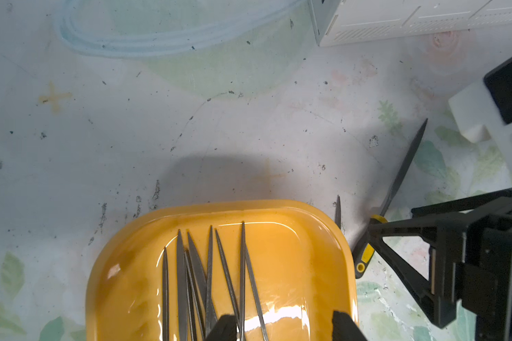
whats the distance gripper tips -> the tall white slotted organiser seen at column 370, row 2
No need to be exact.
~0.22 metres
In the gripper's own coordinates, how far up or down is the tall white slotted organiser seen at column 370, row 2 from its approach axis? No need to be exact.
0.13 metres up
